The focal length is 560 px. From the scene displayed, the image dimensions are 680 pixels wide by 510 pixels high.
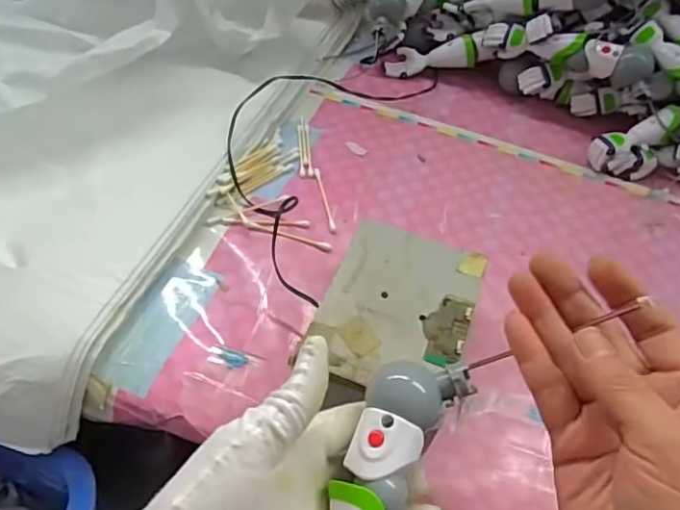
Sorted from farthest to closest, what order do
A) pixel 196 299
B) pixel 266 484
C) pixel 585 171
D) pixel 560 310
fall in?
pixel 585 171
pixel 196 299
pixel 560 310
pixel 266 484

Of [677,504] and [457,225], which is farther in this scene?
[457,225]

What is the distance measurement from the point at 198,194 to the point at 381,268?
0.176 m

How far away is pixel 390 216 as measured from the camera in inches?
18.74

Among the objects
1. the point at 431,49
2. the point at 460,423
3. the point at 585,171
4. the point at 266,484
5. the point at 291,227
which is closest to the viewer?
the point at 266,484

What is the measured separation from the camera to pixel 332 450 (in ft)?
0.890

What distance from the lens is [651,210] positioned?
0.504m

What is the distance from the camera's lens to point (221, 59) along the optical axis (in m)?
0.553

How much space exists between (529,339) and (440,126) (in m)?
0.336

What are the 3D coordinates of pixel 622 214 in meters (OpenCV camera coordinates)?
(0.244, -0.035, 0.498)

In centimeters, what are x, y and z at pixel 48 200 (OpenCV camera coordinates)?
(-23.8, -4.4, 45.2)

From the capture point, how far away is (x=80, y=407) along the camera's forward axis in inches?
14.94

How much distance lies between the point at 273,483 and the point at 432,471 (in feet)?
0.493

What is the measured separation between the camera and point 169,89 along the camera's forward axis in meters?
0.529

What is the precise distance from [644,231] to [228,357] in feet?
1.184

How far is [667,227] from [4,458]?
65.9cm

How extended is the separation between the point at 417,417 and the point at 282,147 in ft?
1.039

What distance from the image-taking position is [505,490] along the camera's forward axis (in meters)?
0.342

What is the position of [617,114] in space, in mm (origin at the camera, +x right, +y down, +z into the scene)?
(267, -136, 555)

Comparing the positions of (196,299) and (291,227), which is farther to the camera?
(291,227)

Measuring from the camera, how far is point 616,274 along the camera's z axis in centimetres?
26.2

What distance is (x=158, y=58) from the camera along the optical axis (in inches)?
20.92
